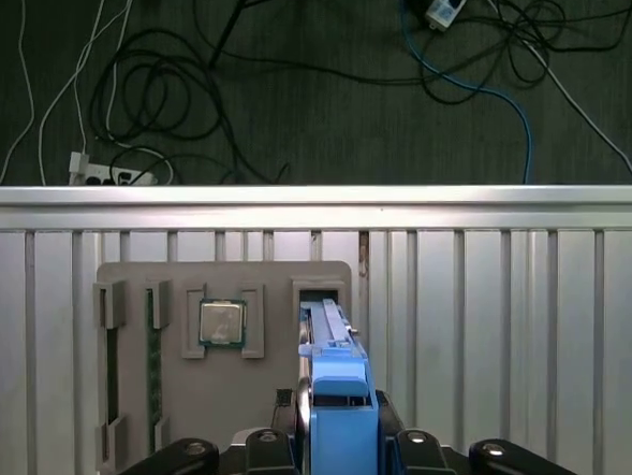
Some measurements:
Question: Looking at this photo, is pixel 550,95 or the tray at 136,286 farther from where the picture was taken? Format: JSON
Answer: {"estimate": "pixel 550,95"}

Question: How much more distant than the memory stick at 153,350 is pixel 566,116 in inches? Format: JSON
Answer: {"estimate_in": 35.0}

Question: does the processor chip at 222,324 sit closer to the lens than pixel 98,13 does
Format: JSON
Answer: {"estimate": true}

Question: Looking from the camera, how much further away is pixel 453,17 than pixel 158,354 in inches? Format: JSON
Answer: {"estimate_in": 33.5}

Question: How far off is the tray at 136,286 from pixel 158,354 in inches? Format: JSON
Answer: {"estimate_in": 2.3}

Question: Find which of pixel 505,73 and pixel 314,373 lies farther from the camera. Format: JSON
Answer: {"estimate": "pixel 505,73"}

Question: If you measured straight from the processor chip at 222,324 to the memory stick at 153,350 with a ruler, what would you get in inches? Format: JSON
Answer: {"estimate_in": 2.3}

